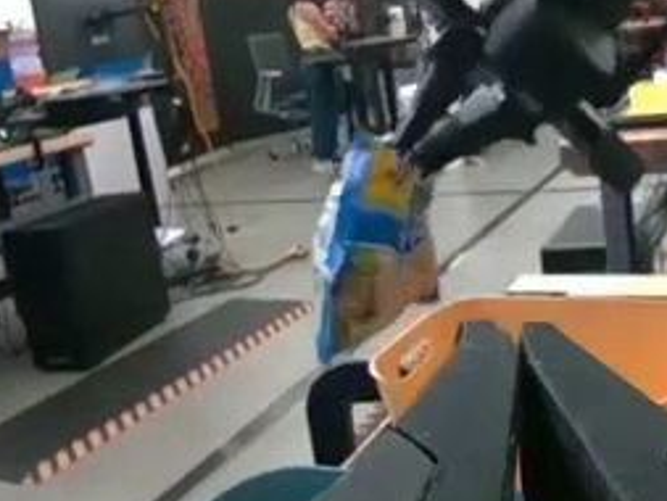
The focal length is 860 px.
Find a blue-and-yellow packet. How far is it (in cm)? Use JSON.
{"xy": [375, 259], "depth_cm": 42.4}
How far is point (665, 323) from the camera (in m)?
0.561
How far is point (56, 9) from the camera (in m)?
3.739
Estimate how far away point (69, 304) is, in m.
3.329
